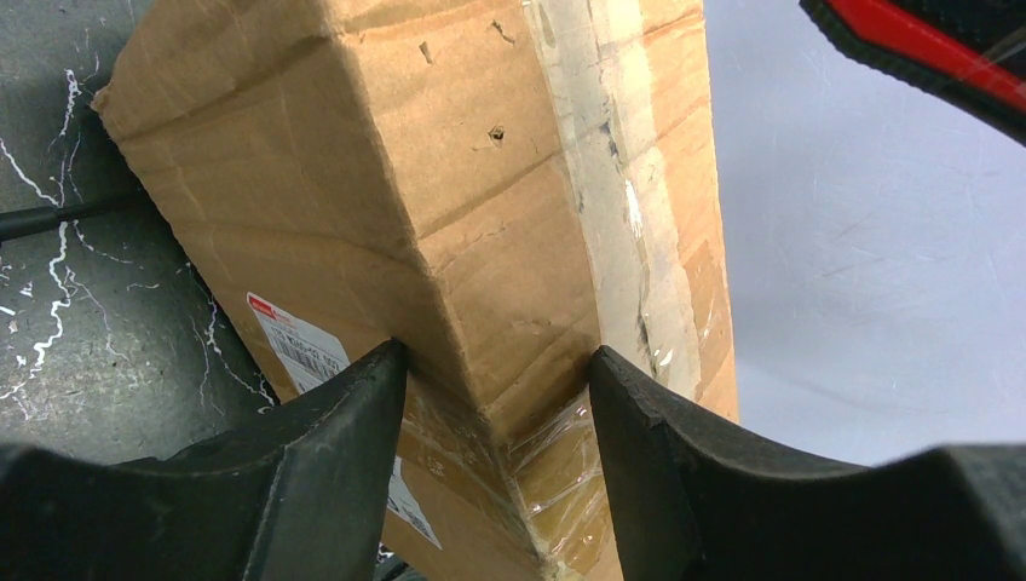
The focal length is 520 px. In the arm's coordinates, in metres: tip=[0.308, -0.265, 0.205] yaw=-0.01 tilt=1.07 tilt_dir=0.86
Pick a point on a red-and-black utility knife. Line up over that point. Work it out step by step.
Red-and-black utility knife: pixel (945, 45)
Where the gripper would land: (495, 357)
Offset right in the picture ≈ 0.004 m
Offset up in the picture ≈ 0.067 m
Picture right, in the arm's axes = (cos(yaw), sin(yaw)) = (cos(-0.01), sin(-0.01)) = (1.000, -0.010)
Picture up, in the arm's axes = (-sin(yaw), cos(yaw)) = (0.010, 1.000)
Move = offset right * picture right + offset up * picture up = 0.004 * (1.000, -0.010) + 0.067 * (0.010, 1.000) = (0.005, 0.067) m
Target = tip + move = (0.308, -0.265) + (0.005, 0.067) = (0.313, -0.198) m
Distance to move = sqrt(0.005^2 + 0.067^2) = 0.067 m
Already lined up (within 0.02 m)? 0.067 >= 0.02, so no
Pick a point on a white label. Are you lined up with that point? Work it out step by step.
White label: pixel (307, 347)
Where the gripper would land: (495, 357)
Offset right in the picture ≈ -0.016 m
Offset up in the picture ≈ -0.006 m
Picture right, in the arm's axes = (cos(yaw), sin(yaw)) = (cos(-0.01), sin(-0.01)) = (1.000, -0.010)
Picture up, in the arm's axes = (-sin(yaw), cos(yaw)) = (0.010, 1.000)
Move = offset right * picture right + offset up * picture up = -0.016 * (1.000, -0.010) + (-0.006) * (0.010, 1.000) = (-0.016, -0.006) m
Target = tip + move = (0.308, -0.265) + (-0.016, -0.006) = (0.292, -0.271) m
Distance to move = sqrt((-0.016)^2 + (-0.006)^2) = 0.017 m
Lined up (within 0.02 m)? 0.017 < 0.02, so yes
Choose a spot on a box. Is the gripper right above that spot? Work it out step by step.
Box: pixel (425, 166)
Where the gripper would land: (495, 357)
Offset right in the picture ≈ -0.043 m
Offset up in the picture ≈ 0.049 m
Picture right, in the arm's axes = (cos(yaw), sin(yaw)) = (cos(-0.01), sin(-0.01)) = (1.000, -0.010)
Picture up, in the arm's axes = (-sin(yaw), cos(yaw)) = (0.010, 1.000)
Move = offset right * picture right + offset up * picture up = -0.043 * (1.000, -0.010) + 0.049 * (0.010, 1.000) = (-0.043, 0.049) m
Target = tip + move = (0.308, -0.265) + (-0.043, 0.049) = (0.265, -0.216) m
Distance to move = sqrt((-0.043)^2 + 0.049^2) = 0.065 m
Lined up (within 0.02 m)? 0.065 >= 0.02, so no
